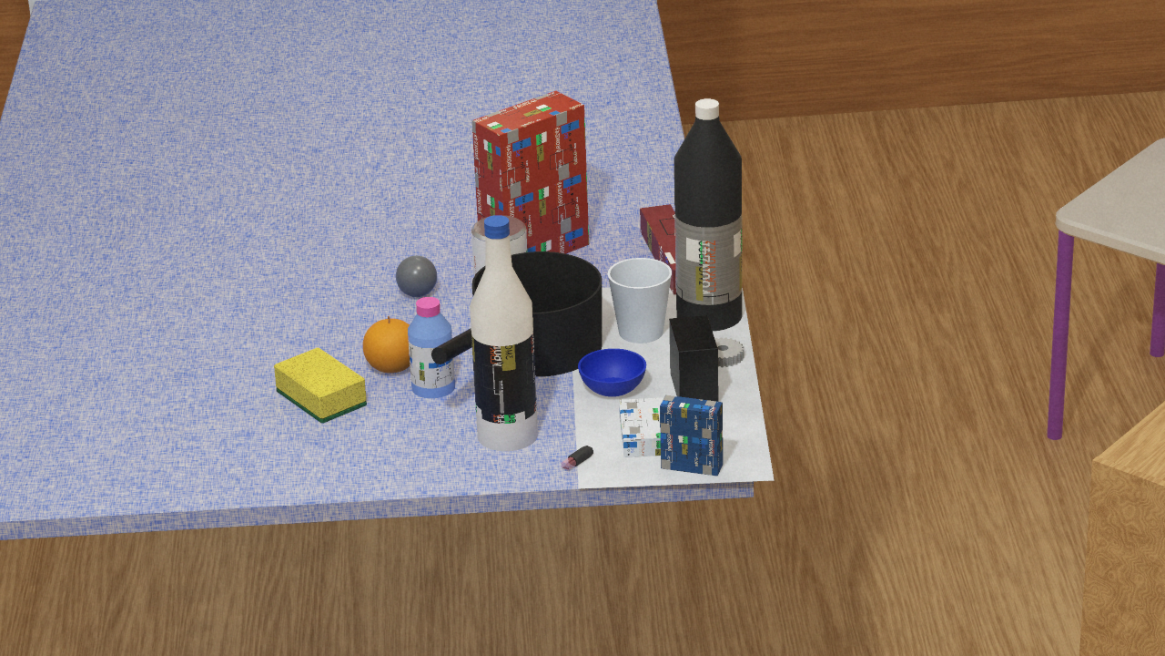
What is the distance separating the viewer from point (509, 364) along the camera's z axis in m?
3.441

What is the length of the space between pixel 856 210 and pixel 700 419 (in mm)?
2727

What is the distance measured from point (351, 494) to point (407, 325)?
0.315 metres

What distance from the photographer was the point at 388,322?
12.000 feet

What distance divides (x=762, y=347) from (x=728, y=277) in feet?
6.116

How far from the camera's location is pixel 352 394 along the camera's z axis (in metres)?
3.585

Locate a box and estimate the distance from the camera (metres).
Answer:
(535, 170), 3.855 metres

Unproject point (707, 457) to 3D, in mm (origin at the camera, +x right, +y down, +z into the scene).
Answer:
(152, 157, 3425)

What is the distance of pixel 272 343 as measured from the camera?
12.325ft

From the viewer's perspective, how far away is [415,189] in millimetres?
4142

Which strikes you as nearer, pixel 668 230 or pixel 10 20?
pixel 668 230

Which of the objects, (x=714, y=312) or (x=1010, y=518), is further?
(x=1010, y=518)

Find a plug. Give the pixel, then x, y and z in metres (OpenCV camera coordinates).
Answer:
(577, 457), at (-0.006, 0.159, 3.460)

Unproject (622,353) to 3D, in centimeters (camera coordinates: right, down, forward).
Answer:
(5.1, 3.2, 364.1)

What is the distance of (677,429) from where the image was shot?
3.418 meters

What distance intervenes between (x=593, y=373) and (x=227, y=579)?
1.484 meters

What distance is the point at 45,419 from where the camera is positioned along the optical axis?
141.84 inches

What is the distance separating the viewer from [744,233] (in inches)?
235.91

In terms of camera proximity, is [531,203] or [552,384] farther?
[531,203]
